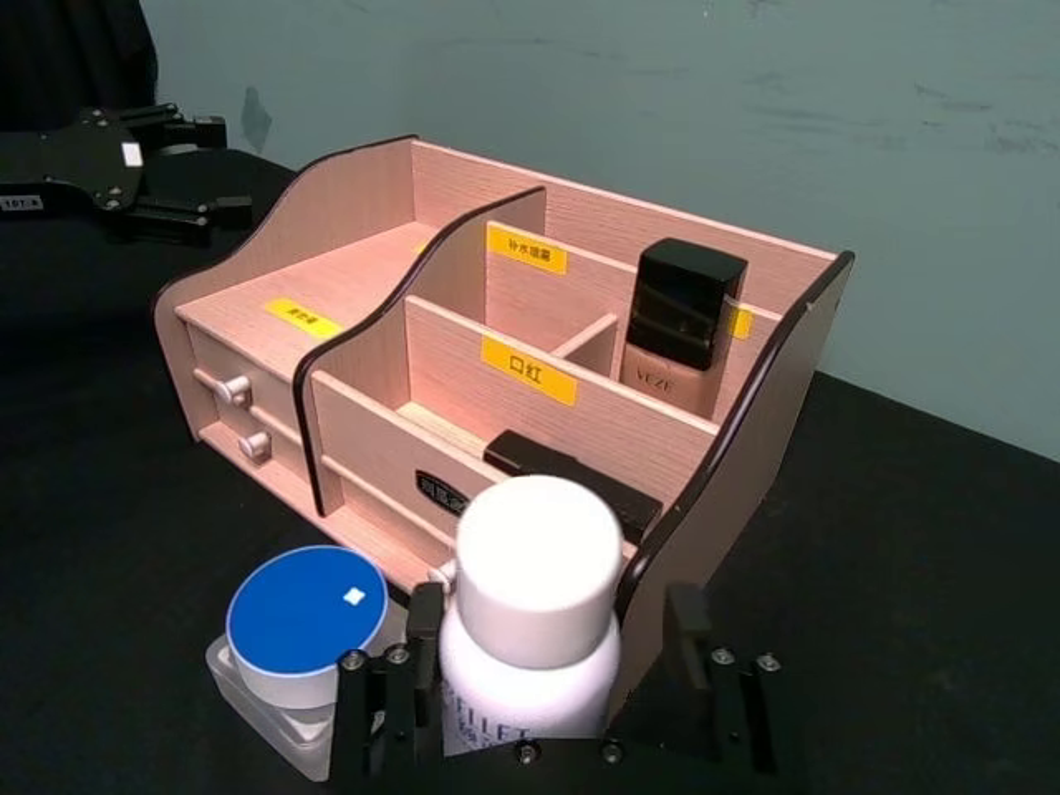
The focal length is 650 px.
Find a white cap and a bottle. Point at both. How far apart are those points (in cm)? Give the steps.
White cap: pixel (539, 542), depth: about 14.9 cm
Bottle: pixel (532, 646), depth: about 13.5 cm
Offset in the image plane: about 1.9 cm
Depth offset = 14.9 - 13.5 = 1.4 cm
Straight-line distance = sqrt(offset in the image plane^2 + depth offset^2) = sqrt(1.9^2 + 1.4^2) = 2.4 cm
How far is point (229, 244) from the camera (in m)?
0.61
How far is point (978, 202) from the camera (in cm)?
37.6
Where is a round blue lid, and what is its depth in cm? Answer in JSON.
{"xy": [310, 605], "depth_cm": 22.5}
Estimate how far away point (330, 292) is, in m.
0.35
